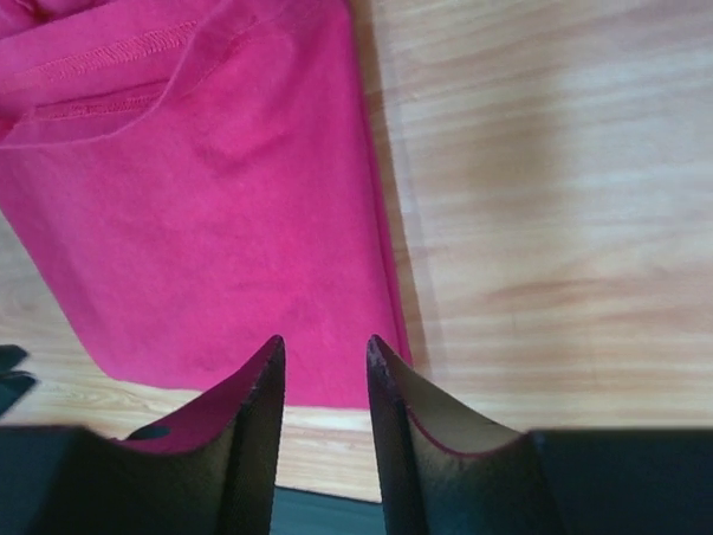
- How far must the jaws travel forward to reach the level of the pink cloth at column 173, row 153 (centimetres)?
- 9.6 centimetres
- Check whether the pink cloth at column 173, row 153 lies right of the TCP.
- No
